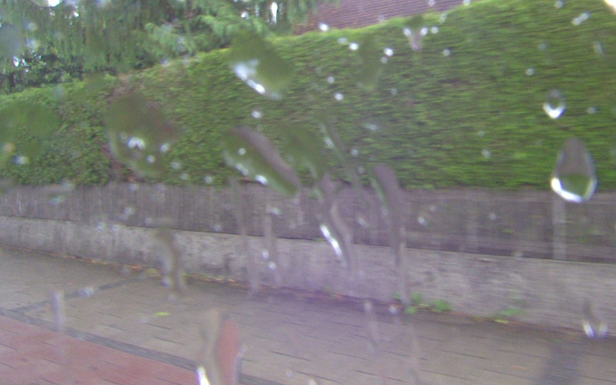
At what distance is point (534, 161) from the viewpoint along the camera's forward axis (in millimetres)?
3776

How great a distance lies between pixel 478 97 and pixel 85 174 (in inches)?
230

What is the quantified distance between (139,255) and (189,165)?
1.49 m

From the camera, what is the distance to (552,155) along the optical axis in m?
3.69

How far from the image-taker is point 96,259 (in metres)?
7.51

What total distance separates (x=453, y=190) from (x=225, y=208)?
286 cm

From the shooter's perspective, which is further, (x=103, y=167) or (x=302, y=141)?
(x=103, y=167)

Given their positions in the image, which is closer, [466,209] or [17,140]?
[466,209]

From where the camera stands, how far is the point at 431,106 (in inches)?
169

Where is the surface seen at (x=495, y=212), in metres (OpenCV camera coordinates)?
(1.58, 0.17, 4.06)

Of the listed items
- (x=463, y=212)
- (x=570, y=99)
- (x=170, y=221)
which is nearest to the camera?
(x=570, y=99)

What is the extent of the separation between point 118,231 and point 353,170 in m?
3.98

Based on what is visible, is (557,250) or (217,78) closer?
(557,250)

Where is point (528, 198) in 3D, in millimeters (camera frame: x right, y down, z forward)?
(1788, 45, 3871)

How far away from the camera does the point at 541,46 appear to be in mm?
3700

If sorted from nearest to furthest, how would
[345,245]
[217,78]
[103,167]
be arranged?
[345,245] < [217,78] < [103,167]

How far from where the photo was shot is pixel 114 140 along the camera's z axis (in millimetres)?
7315

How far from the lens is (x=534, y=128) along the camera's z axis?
3774mm

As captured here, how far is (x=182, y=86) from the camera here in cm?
638

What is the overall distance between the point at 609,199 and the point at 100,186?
6.55 meters

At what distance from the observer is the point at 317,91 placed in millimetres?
4992

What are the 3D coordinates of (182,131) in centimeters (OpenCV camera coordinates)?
(-152, -72, 635)

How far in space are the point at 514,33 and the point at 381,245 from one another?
217 centimetres
